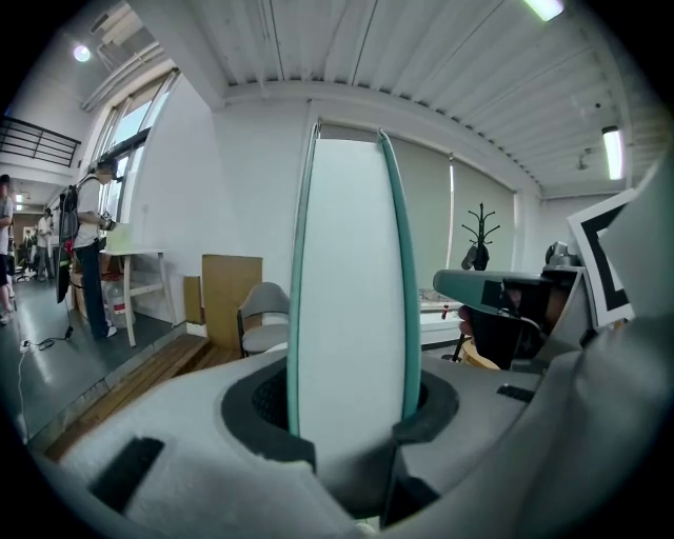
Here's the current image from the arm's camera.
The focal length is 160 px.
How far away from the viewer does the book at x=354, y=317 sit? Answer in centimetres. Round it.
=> 6
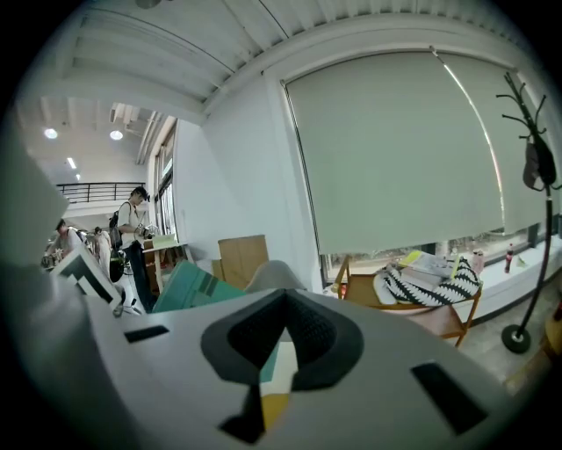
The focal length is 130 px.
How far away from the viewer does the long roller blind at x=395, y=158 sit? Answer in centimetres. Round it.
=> 74
